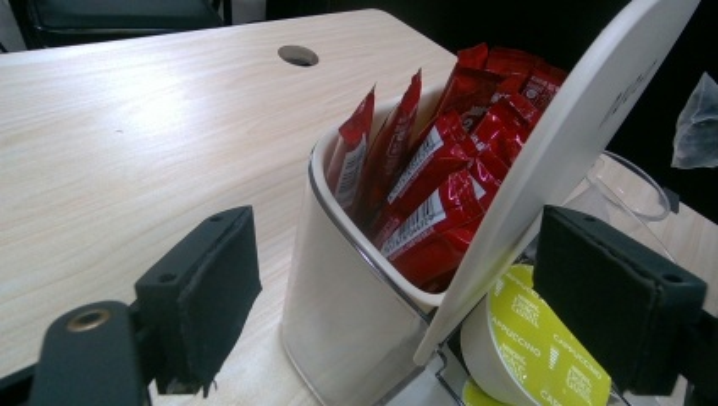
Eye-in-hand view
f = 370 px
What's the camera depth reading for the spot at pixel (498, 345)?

The spot at pixel (498, 345) sits about 120 mm away.

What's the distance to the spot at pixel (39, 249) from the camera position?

Estimated at 215 mm.

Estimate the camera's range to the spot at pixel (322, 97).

It's 398 mm away.

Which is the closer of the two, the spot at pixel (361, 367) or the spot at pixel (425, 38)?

The spot at pixel (361, 367) sits closer.

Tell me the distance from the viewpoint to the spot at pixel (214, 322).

Depth: 73 mm.

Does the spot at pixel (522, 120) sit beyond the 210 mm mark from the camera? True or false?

False

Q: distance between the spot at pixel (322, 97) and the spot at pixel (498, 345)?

About 333 mm.

